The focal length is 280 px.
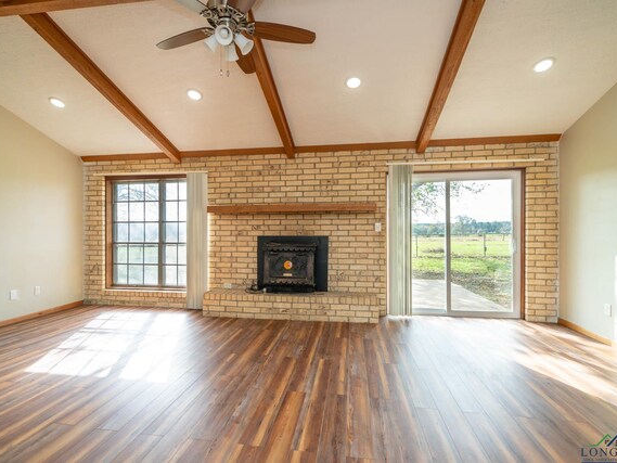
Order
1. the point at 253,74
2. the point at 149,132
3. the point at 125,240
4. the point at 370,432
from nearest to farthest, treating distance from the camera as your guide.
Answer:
the point at 370,432, the point at 253,74, the point at 149,132, the point at 125,240

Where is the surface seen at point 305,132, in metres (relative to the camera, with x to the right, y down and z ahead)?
(-0.05, -1.38, 3.91)

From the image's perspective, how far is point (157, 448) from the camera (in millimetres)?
1535

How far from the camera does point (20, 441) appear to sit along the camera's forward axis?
1593 mm

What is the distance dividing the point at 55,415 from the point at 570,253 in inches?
212

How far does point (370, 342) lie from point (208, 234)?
2.89 m

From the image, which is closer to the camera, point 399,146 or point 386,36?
point 386,36

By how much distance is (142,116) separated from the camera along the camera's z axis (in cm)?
369

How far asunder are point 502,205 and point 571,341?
1851mm

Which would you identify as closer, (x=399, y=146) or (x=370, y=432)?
(x=370, y=432)

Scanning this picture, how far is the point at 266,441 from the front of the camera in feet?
5.21

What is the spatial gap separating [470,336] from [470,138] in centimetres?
261

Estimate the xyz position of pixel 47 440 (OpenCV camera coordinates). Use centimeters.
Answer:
(-149, 120, 160)

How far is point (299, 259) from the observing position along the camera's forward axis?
4121 mm

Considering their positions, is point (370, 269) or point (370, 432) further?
point (370, 269)

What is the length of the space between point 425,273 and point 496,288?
3.29 ft

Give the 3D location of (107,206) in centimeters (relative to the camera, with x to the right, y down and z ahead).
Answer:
(-346, -43, 483)

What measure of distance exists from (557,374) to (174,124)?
5036mm

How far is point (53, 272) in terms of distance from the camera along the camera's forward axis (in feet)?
14.0

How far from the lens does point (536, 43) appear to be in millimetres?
2571

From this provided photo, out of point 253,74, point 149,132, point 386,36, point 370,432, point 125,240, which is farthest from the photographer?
point 125,240

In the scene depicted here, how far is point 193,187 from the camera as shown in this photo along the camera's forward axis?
445 centimetres

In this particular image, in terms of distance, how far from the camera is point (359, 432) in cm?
168
